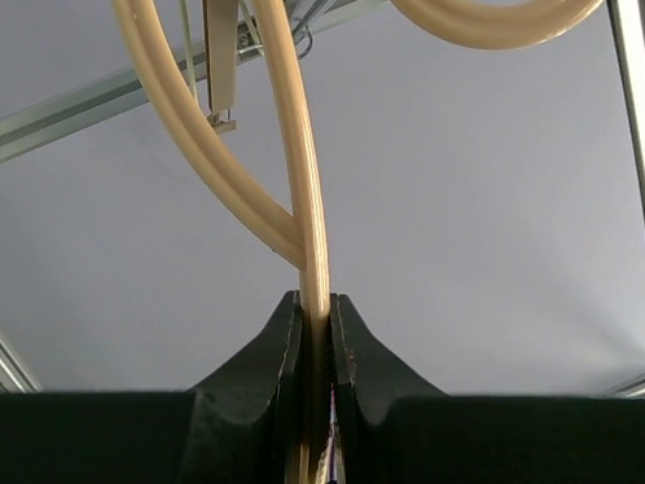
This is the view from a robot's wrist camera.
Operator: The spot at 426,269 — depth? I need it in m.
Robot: 0.762 m from the camera.
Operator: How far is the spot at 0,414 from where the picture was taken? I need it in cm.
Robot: The depth is 3.4 cm.
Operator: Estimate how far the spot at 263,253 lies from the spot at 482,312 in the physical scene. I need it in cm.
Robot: roughly 36.3 cm
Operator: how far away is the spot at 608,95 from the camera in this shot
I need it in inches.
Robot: It's 27.9 in away.
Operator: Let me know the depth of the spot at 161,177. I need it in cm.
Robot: Looks like 65.7 cm.
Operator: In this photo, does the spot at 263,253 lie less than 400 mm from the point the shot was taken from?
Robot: No.
